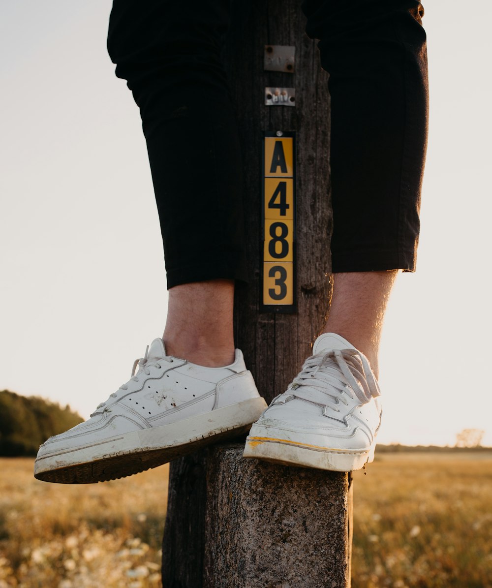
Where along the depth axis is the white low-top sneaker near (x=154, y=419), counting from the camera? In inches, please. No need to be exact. 35 inches
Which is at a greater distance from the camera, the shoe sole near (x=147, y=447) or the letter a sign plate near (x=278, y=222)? the letter a sign plate
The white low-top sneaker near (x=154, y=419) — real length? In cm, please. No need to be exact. 28 centimetres
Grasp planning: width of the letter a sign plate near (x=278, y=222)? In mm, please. 42 millimetres
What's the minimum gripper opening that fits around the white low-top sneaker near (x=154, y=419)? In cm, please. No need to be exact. 12 centimetres
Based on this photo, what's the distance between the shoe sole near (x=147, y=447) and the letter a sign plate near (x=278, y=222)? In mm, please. 377 millimetres
